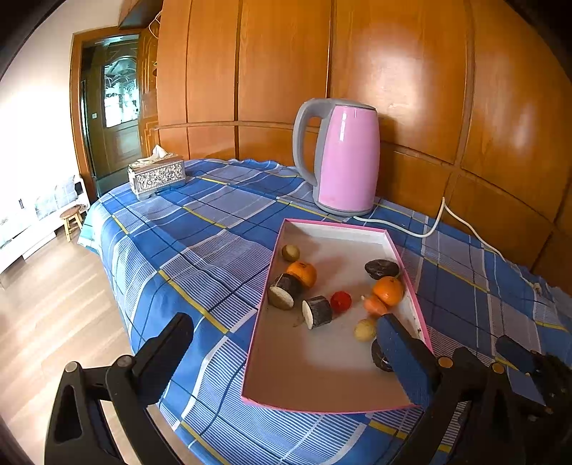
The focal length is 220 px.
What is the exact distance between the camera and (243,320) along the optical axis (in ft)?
0.80

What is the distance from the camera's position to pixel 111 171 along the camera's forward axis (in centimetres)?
287.4

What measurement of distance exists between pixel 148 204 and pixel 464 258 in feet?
2.59

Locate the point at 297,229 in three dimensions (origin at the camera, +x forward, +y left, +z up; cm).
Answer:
(38.5, -2.3, 3.5)

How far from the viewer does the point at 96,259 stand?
3.996 ft

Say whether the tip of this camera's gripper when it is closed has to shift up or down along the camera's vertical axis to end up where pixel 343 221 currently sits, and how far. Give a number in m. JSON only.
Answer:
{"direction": "up", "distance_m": 0.092}

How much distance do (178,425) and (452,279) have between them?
482 mm

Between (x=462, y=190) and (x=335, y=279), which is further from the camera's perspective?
(x=462, y=190)

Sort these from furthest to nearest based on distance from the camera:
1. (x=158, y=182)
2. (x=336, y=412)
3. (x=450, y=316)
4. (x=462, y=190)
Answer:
(x=158, y=182)
(x=462, y=190)
(x=450, y=316)
(x=336, y=412)

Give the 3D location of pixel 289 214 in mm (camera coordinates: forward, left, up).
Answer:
(461, -10, 74)

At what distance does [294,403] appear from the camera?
16.7 centimetres

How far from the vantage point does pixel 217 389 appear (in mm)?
192

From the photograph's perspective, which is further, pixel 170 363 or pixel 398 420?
pixel 398 420

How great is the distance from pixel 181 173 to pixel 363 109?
526 millimetres

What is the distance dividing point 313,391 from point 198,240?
308mm

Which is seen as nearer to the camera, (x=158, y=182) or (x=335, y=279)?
(x=335, y=279)

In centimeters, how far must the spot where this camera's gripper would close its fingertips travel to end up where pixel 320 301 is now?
11.0

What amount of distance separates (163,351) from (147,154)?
9.019ft

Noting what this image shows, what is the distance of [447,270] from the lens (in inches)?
12.99

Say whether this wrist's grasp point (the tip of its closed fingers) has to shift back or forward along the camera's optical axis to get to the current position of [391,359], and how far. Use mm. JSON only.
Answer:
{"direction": "back", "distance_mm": 44}

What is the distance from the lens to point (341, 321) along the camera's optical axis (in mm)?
245

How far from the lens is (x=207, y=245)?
0.37 meters

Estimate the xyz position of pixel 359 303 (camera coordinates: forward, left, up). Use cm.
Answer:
(26.7, -9.7, -7.0)

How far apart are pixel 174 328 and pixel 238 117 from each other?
852 mm

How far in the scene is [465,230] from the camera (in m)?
0.43

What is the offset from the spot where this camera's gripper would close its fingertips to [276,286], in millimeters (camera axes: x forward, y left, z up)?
(114, 8, -7)

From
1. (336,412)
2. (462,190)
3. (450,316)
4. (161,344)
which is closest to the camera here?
(161,344)
